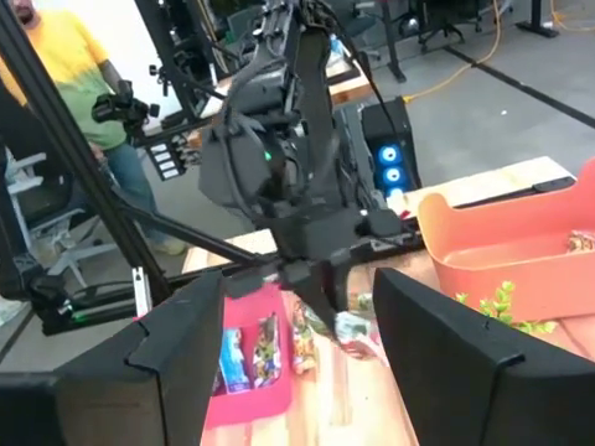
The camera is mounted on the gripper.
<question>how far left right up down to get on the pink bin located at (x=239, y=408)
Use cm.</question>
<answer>left by 4.8 cm and down by 33.9 cm</answer>
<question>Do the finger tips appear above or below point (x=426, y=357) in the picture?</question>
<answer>above</answer>
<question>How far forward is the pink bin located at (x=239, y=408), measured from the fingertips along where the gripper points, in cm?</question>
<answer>28.8 cm</answer>
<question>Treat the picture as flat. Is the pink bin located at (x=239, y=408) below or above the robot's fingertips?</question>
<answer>below</answer>
